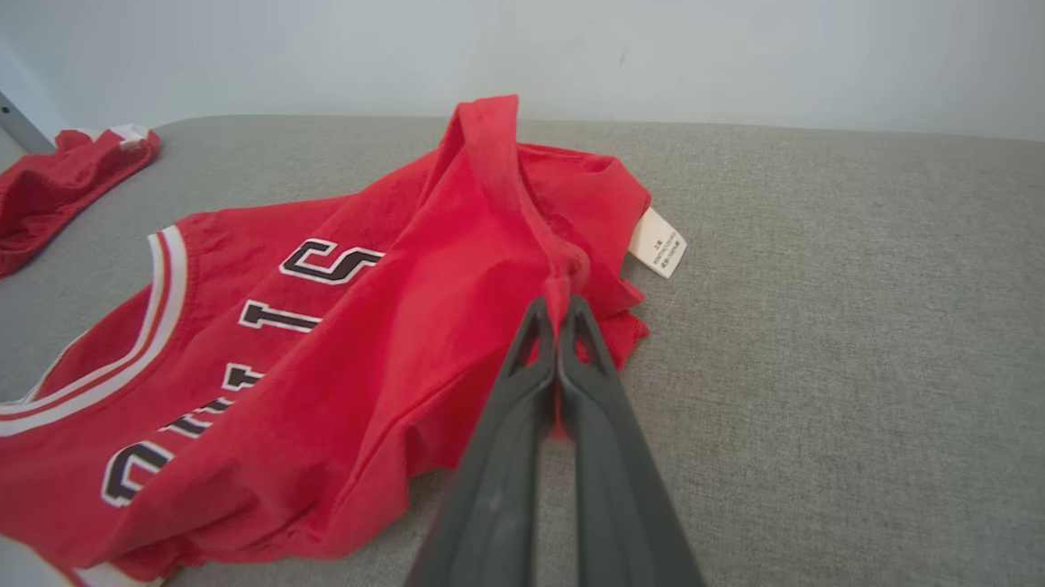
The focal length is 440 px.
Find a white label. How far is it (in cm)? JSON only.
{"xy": [658, 244], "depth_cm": 22.6}
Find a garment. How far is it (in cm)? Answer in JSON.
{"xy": [376, 344], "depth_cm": 17.1}
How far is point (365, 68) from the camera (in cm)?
54.8
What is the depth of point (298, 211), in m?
0.25
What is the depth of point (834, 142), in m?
0.31
